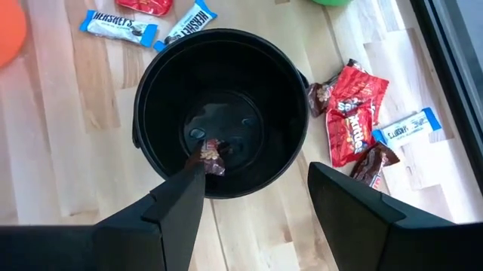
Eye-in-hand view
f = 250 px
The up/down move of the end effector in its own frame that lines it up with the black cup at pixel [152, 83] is 0.02 m up.
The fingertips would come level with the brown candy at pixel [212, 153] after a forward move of 0.13 m.
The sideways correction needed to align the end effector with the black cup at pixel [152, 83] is 0.09 m left.
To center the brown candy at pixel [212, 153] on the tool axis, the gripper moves 0.04 m left and 0.05 m down.
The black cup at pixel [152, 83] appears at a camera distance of 0.22 m.
